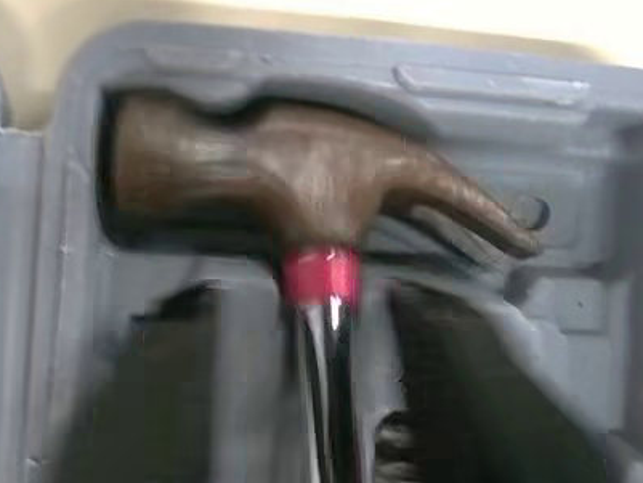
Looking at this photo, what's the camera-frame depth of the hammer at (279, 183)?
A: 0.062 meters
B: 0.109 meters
B
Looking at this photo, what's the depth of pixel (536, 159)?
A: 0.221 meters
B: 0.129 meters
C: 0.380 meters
B
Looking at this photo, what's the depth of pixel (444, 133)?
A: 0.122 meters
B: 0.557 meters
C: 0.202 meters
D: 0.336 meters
A
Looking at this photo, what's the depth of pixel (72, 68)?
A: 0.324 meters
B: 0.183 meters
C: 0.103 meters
C
